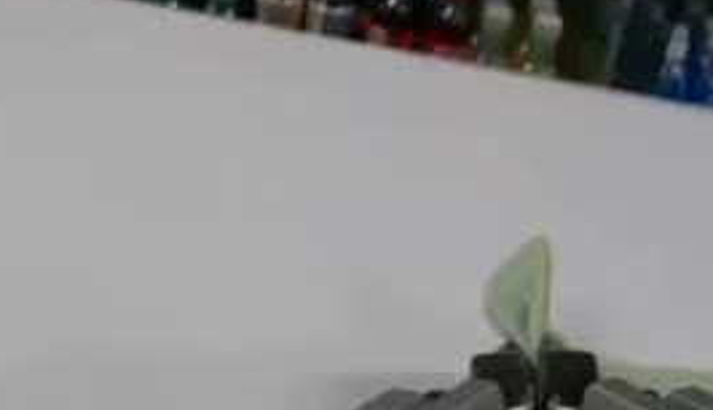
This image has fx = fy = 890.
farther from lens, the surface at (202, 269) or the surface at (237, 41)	The surface at (237, 41)
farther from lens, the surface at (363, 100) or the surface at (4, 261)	The surface at (363, 100)
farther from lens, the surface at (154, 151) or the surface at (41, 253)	The surface at (154, 151)
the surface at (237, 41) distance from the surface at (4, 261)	171 millimeters
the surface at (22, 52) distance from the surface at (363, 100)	138 millimeters
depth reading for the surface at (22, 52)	374 millimeters
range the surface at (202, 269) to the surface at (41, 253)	46 millimeters
